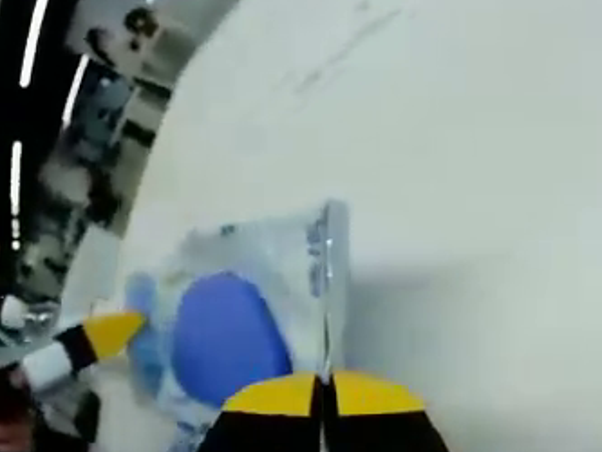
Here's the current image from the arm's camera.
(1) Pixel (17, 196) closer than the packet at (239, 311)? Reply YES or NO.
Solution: NO
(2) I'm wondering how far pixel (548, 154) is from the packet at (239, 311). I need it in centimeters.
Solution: 15 cm
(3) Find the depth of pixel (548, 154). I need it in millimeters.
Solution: 123 mm
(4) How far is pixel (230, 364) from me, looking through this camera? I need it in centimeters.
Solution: 17 cm
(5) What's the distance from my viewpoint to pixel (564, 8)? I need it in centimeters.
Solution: 13 cm
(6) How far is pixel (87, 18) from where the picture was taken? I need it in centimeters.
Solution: 319 cm
